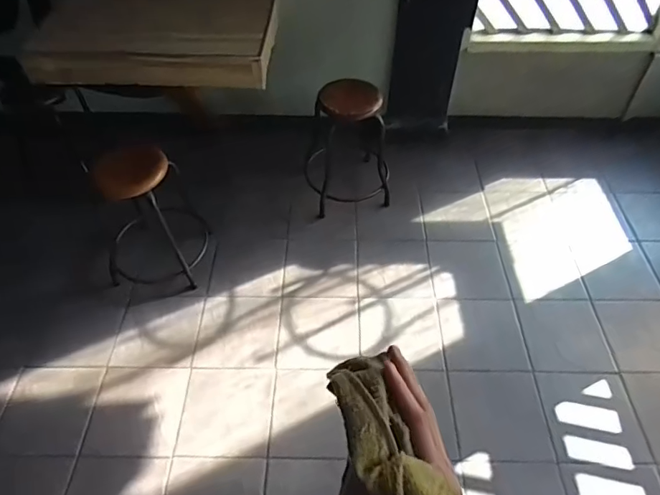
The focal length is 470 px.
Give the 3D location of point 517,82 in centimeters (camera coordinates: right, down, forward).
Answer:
(84.6, -74.2, 213.4)

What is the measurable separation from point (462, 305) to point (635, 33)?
1.335 meters

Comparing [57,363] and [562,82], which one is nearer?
[57,363]

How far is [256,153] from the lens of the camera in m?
2.202

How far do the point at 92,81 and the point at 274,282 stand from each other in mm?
949

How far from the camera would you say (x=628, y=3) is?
1.869 m

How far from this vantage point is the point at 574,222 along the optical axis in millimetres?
1965

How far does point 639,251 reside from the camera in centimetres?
188.5

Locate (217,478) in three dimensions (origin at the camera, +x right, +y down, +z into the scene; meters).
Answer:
(-0.325, 0.667, 1.369)

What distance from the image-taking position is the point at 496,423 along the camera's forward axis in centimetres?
149.9

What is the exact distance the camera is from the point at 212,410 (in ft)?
4.900

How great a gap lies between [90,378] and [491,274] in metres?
1.472

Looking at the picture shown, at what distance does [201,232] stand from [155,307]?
327 millimetres

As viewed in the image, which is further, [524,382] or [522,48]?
[522,48]

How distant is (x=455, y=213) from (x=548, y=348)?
2.187 feet

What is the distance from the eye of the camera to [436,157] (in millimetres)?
2071

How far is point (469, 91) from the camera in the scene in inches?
83.47

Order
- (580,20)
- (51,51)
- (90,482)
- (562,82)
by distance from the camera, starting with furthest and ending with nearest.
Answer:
(562,82)
(580,20)
(51,51)
(90,482)

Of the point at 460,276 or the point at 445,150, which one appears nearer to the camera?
the point at 460,276

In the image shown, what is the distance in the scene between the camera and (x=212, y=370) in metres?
1.592

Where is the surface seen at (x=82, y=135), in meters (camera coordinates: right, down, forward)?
(-1.028, -0.463, 1.963)

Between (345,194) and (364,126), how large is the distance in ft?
1.056

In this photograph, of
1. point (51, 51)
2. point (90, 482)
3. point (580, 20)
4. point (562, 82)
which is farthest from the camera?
point (562, 82)
